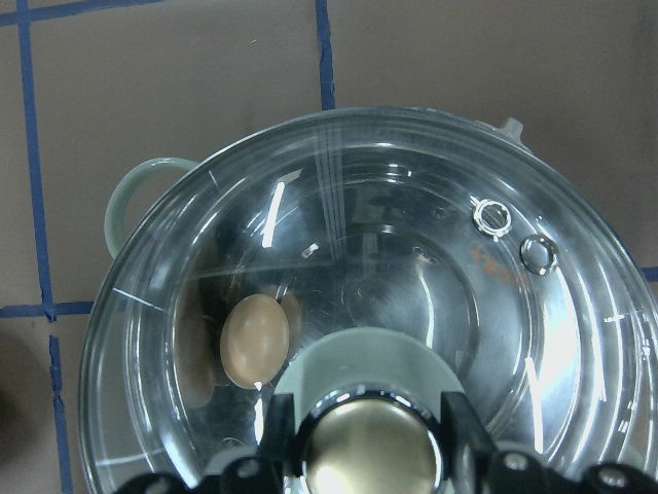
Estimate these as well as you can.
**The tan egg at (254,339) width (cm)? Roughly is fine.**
about 4 centimeters

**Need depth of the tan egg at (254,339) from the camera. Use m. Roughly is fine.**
about 0.28 meters

